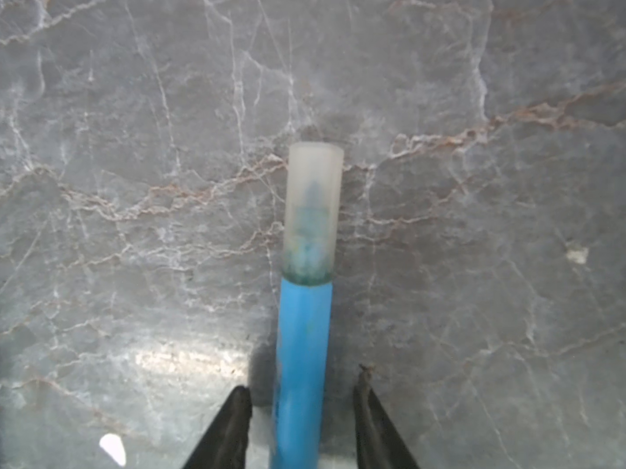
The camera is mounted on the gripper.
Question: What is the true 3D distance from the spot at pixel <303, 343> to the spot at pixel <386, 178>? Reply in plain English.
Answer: Straight-line distance, the spot at pixel <303, 343> to the spot at pixel <386, 178>: 5.1cm.

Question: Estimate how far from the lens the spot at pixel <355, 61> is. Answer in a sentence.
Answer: From the viewpoint of this photo, the spot at pixel <355, 61> is 8.7cm away.

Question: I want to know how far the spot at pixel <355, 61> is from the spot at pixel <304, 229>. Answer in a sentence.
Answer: The real-world distance between the spot at pixel <355, 61> and the spot at pixel <304, 229> is approximately 4.8cm.

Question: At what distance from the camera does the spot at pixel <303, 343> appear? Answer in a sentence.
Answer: In camera coordinates, the spot at pixel <303, 343> has a depth of 8.5cm.

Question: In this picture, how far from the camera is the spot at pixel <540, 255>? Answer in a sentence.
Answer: Seen from the camera, the spot at pixel <540, 255> lies at a depth of 9.0cm.

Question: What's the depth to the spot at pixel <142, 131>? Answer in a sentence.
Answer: The spot at pixel <142, 131> appears at a camera distance of 9.3cm.

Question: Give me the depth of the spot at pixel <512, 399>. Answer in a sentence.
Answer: As far as I can tell, the spot at pixel <512, 399> is 9.5cm from the camera.

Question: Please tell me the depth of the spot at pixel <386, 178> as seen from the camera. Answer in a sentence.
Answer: The camera sees the spot at pixel <386, 178> at a depth of 9.0cm.

